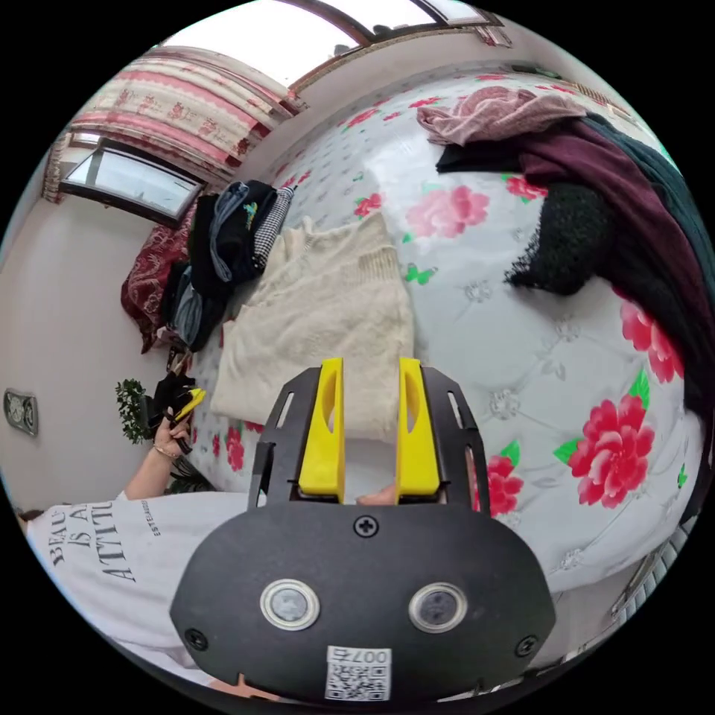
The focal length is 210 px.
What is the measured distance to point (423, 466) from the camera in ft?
0.213

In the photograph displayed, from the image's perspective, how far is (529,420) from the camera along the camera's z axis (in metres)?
0.187

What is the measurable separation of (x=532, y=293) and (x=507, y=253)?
0.237 feet

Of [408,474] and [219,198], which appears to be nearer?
[408,474]

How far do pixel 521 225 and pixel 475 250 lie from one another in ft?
0.310

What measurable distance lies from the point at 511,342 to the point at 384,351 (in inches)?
6.56

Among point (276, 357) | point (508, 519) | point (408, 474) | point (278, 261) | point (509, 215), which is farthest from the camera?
point (278, 261)

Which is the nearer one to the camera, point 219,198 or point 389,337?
point 389,337

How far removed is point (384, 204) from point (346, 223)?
10.4 cm

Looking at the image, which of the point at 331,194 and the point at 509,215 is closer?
the point at 509,215

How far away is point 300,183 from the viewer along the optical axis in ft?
2.310

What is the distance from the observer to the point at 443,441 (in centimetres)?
7.2

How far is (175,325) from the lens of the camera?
30.55 inches

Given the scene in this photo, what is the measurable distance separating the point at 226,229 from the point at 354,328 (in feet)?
1.910

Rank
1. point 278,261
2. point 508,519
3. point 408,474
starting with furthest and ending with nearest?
1. point 278,261
2. point 508,519
3. point 408,474

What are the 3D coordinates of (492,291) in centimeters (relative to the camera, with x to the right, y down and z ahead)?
(17.9, -9.8, 23.6)

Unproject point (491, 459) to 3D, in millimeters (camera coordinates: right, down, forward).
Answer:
(156, 111, 203)

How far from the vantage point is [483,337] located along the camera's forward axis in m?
0.235

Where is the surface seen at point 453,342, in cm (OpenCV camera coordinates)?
(12.4, -2.9, 25.7)

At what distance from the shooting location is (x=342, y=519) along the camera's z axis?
0.046 metres

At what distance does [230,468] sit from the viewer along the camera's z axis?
0.533 m

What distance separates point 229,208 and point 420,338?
71.9cm

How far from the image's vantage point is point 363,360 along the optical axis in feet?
0.988
